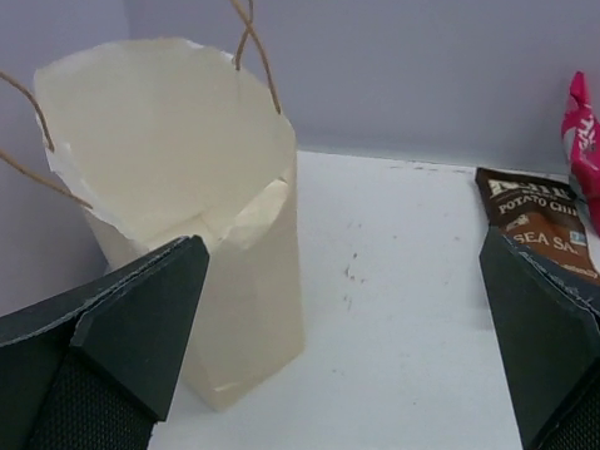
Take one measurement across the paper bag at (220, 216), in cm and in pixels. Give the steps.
Real size ≈ 38.5 cm
Edges: (130, 42), (294, 357)
Size in pixels = √((294 - 130)² + (357 - 42)²) = 355 px
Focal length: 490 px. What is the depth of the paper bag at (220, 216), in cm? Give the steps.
Distance = focal length × real size / size in pixels = 490 × 38.5 / 355 = 53.1 cm
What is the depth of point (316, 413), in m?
0.556
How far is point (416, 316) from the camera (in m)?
0.654
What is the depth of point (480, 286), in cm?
69.8
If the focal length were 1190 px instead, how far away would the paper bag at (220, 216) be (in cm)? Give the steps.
Distance = focal length × real size / size in pixels = 1190 × 38.5 / 355 = 129.1 cm
